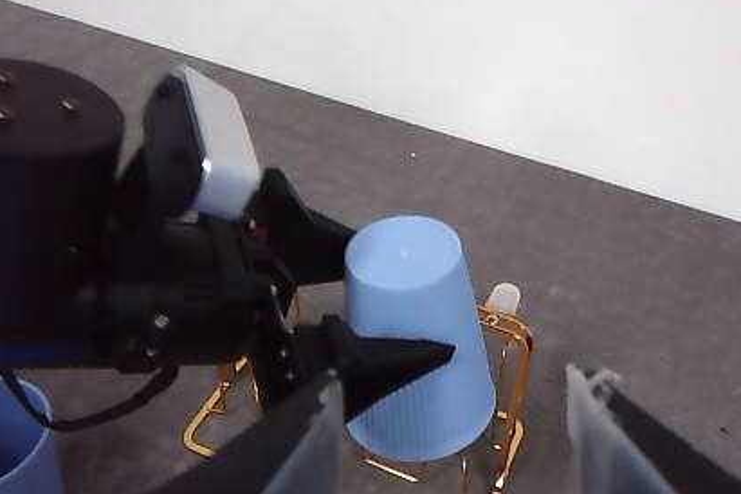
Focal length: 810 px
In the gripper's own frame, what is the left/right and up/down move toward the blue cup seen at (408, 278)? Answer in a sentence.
Shift 2.9 cm to the left and 7.4 cm down.
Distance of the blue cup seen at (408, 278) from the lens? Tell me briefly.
Around 35.5 cm.
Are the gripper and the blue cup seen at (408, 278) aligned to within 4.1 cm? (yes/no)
No.
